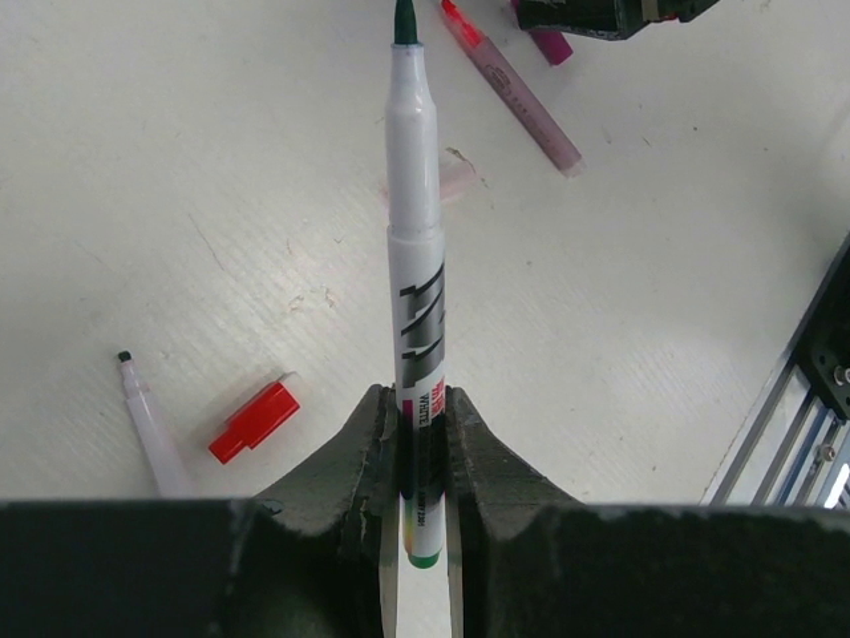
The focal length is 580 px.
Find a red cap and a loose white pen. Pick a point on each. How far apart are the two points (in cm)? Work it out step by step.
Red cap: pixel (254, 420), depth ≈ 20.7 cm
Loose white pen: pixel (154, 432), depth ≈ 19.8 cm
Gap across the image ≈ 3.2 cm
Depth gap = 20.7 − 19.8 = 0.9 cm
Distance = √(gap across the image² + depth gap²) = √(3.2² + 0.9²) = 3.3 cm
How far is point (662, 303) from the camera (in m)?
0.32
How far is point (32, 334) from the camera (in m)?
0.19
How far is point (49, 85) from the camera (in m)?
0.19
